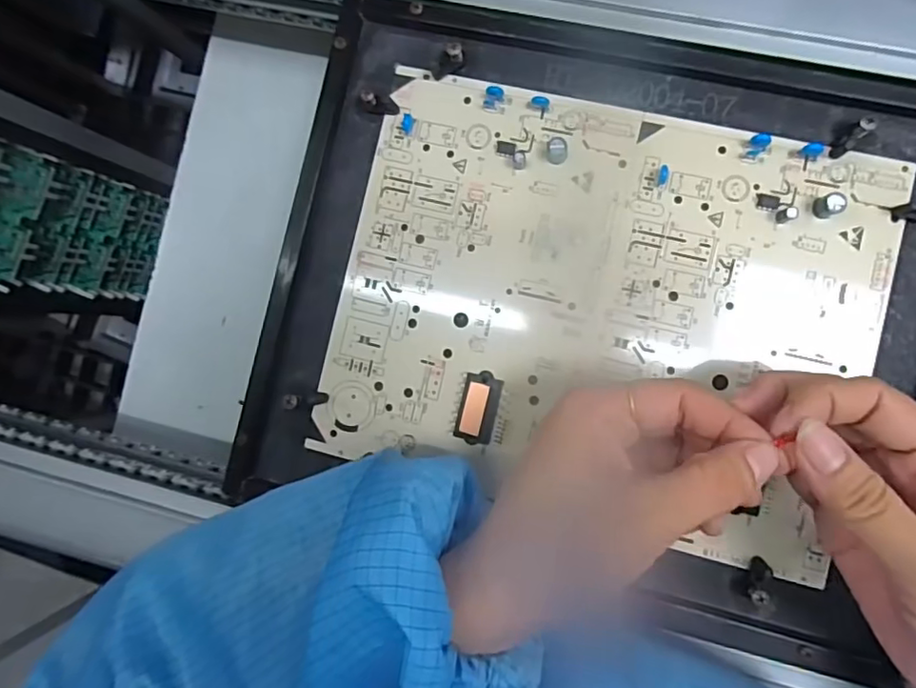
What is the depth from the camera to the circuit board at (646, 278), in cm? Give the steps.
Edges: (350, 248), (875, 366)
Actual size across the view ≈ 26.9 cm
Size in pixels = sqrt((875 - 350)^2 + (366 - 248)^2) = 538 px
Focal length ≈ 570 px
Distance = focal length * actual size / size in pixels = 570 * 26.9 / 538 = 28.5 cm
